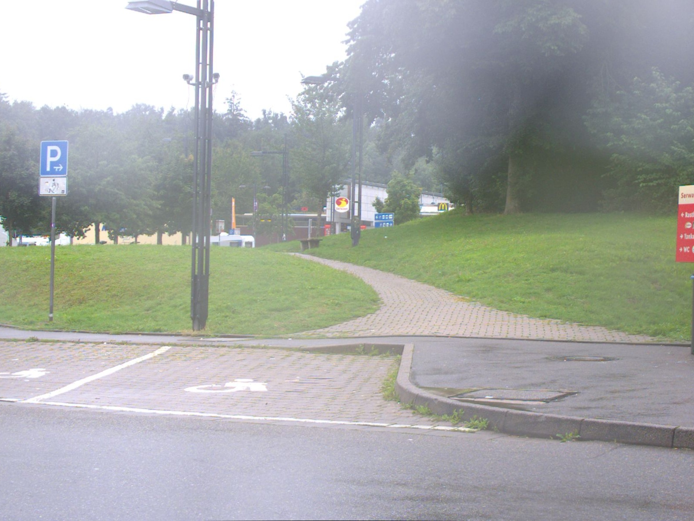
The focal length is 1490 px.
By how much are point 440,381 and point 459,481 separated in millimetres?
5218

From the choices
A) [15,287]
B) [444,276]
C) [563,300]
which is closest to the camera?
[563,300]

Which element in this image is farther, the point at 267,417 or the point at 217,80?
the point at 217,80

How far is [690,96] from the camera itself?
40.2 meters

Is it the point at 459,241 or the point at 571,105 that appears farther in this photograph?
the point at 571,105

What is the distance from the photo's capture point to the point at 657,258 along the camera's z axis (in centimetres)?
2982

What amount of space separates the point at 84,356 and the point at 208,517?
1192 centimetres

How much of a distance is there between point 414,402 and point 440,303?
12177 mm

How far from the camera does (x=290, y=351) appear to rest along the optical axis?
19684mm

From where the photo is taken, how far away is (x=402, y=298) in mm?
26941

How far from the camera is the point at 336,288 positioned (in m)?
26.7

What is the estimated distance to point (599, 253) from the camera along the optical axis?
1203 inches

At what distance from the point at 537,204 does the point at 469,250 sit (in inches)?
602

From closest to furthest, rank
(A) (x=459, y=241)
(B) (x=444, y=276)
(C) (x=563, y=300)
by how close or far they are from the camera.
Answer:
(C) (x=563, y=300) < (B) (x=444, y=276) < (A) (x=459, y=241)

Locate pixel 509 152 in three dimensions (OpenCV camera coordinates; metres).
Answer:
(5.41, -3.59, 49.56)

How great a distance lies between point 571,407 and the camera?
12.3m

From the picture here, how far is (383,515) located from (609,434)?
132 inches

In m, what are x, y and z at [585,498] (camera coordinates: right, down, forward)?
(1.42, 1.41, 8.92)

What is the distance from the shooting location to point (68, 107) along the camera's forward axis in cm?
2508

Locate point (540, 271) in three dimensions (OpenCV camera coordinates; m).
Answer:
(3.79, 0.22, 29.25)

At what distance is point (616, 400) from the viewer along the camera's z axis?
12.9 meters

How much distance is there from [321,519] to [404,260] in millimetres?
30570

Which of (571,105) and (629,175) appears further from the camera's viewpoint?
(571,105)
